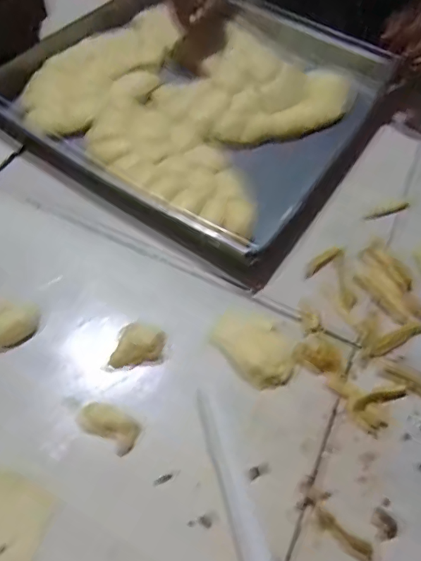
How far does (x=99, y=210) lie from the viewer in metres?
0.57

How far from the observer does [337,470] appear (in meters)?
0.44

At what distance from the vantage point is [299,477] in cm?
43.3

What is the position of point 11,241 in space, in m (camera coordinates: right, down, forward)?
(-0.239, -0.047, 0.559)

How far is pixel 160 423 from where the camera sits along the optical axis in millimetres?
440

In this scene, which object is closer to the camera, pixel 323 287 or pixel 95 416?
pixel 95 416

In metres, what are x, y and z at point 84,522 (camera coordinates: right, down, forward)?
(-0.108, 0.207, 0.399)

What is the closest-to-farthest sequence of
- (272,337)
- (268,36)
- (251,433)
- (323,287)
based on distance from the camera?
(251,433)
(272,337)
(323,287)
(268,36)

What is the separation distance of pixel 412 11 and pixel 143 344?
0.58 meters

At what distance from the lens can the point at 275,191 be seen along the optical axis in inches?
23.45

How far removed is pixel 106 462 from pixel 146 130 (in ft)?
1.40

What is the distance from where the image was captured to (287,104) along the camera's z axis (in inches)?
27.70

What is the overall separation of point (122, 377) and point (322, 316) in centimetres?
22.9

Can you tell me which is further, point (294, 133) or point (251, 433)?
point (294, 133)

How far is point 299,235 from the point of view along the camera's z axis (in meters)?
0.59

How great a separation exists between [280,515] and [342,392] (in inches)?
5.31

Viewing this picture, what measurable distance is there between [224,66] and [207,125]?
0.13 m

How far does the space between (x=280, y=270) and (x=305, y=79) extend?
34.7 cm

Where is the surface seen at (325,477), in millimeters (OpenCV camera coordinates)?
(106, 182, 433)

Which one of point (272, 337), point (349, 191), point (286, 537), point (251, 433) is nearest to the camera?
point (286, 537)

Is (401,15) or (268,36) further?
(268,36)

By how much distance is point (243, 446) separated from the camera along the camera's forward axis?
1.451ft

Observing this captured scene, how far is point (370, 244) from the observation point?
588 mm
